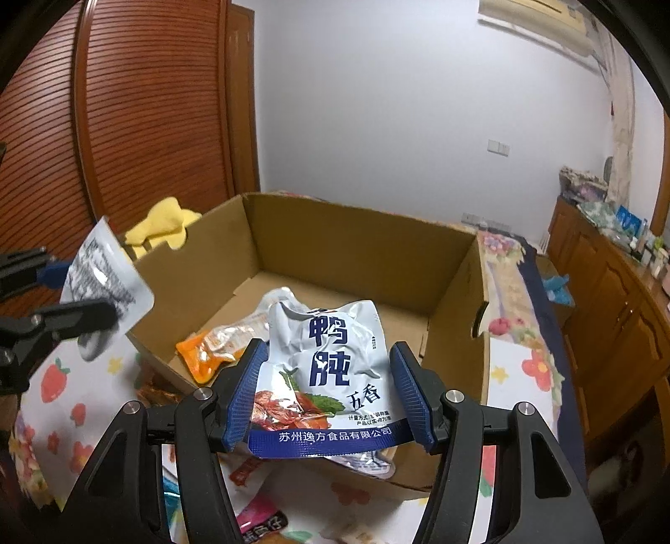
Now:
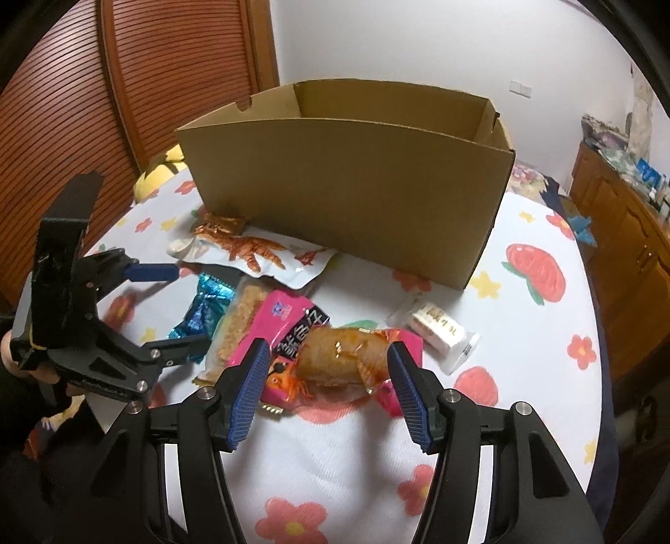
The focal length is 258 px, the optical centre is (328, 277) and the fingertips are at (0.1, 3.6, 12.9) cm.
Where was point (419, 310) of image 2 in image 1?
[348, 535]
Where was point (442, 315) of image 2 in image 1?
[371, 538]
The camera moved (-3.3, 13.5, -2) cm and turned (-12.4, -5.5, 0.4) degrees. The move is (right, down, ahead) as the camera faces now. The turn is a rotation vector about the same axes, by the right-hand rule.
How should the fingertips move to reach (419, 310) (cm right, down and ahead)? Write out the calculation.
Match in image 1: (348, 535)
Lens distortion: too large to triangulate
Depth ≈ 16.9 cm
Right of the camera ≈ 6.3 cm
Down from the camera ≈ 2.3 cm
From the fingertips = (right, down, depth) − fingertips = (6.3, 2.3, 16.9) − (0.1, 3.6, 12.9) = (6.2, -1.3, 4.0) cm
Between the fingers? no
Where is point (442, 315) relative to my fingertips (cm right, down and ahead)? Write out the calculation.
Match in image 1: (371, 538)
Lens distortion: too large to triangulate
Depth ≈ 16.4 cm
Right of the camera ≈ 7.9 cm
Down from the camera ≈ 2.6 cm
From the fingertips = (right, down, depth) − fingertips = (7.9, 2.6, 16.4) − (0.1, 3.6, 12.9) = (7.8, -1.0, 3.5) cm
Between the fingers? no
